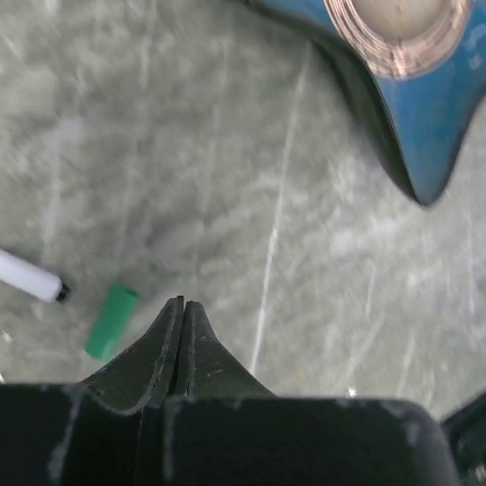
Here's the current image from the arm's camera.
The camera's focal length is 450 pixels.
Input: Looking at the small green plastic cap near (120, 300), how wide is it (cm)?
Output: 1.2
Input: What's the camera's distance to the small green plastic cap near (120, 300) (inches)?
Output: 7.3
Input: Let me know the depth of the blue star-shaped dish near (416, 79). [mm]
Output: 218
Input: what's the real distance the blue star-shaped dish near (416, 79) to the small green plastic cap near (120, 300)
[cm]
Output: 17.7
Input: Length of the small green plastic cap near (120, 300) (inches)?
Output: 1.2
